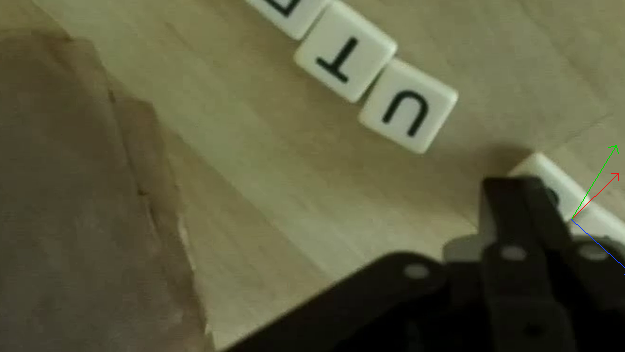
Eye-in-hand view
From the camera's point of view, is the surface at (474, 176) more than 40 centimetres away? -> no
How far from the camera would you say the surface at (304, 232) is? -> 19.9 centimetres
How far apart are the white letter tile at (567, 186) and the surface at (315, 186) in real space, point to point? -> 6.6 centimetres
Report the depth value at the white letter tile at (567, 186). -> 16.5 centimetres
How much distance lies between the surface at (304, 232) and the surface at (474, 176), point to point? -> 5.3 centimetres
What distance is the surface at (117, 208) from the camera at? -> 21.0 centimetres
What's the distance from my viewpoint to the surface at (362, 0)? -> 15.8 centimetres
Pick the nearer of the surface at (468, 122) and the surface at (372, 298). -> the surface at (372, 298)
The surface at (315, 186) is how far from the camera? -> 18.9 centimetres
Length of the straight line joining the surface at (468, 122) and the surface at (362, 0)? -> 3.9 centimetres
